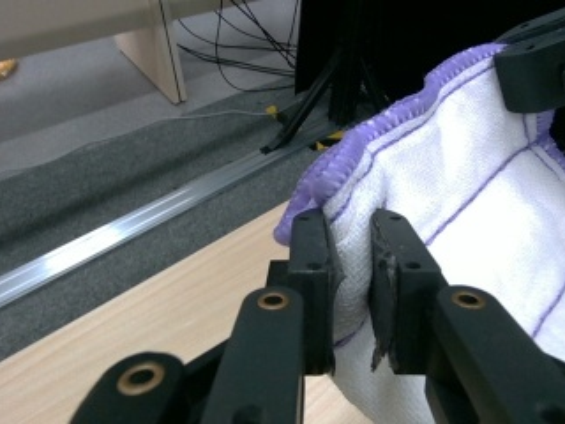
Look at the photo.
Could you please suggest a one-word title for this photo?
Grasping

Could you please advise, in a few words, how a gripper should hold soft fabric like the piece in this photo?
Pinch a fold firmly but gently.

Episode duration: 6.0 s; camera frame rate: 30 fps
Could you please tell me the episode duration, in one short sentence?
The episode duration is 6.0 s.

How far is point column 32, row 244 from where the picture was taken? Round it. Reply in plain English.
Roughly 1.1 m from the viewpoint.

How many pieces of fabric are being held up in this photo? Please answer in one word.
One

